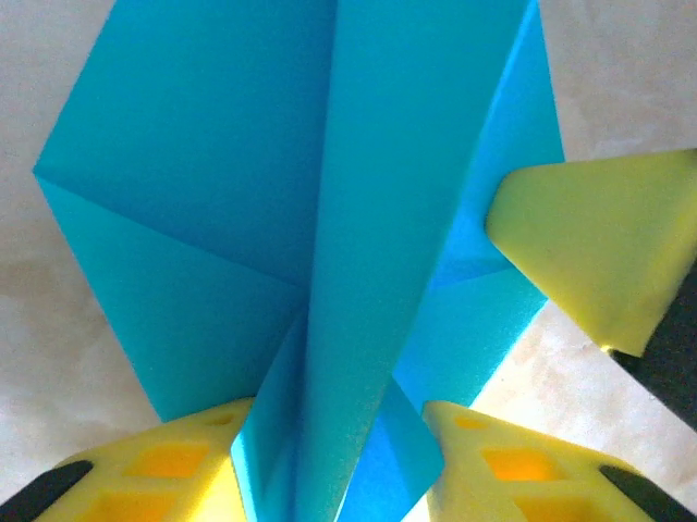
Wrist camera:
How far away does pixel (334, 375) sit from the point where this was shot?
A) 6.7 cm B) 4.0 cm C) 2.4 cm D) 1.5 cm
A)
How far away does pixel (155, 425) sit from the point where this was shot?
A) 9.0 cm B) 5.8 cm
A)
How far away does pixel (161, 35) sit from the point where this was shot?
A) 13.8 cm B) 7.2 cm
B)
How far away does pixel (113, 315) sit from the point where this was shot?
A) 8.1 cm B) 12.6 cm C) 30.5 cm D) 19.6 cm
A)
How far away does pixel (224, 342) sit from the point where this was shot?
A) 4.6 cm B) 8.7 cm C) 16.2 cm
B)
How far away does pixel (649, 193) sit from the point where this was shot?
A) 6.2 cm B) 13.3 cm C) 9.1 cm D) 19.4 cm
A)
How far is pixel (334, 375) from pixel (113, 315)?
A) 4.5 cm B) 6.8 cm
A)
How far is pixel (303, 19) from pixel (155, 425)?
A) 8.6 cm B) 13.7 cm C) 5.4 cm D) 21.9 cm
A)
